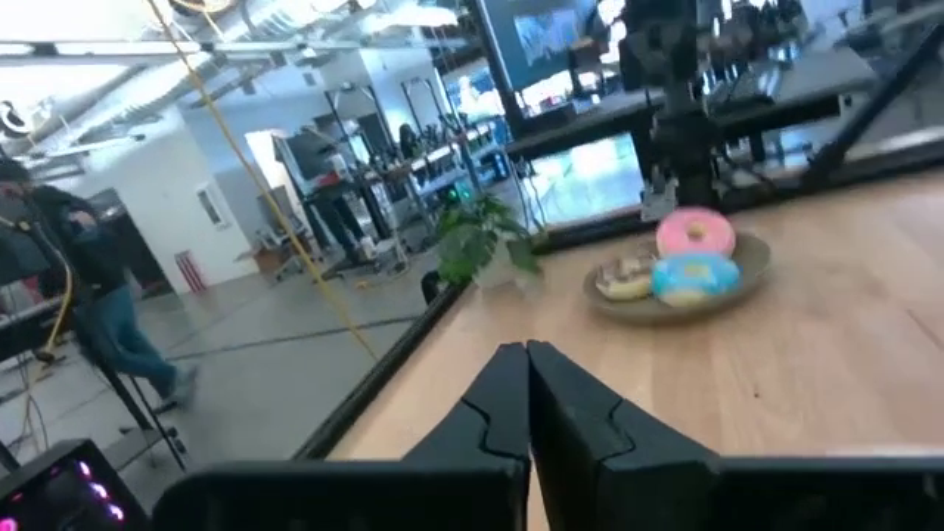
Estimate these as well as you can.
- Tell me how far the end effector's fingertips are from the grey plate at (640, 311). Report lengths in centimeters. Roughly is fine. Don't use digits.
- thirty-nine centimetres
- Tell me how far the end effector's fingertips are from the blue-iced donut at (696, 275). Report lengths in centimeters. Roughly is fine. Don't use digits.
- forty-one centimetres
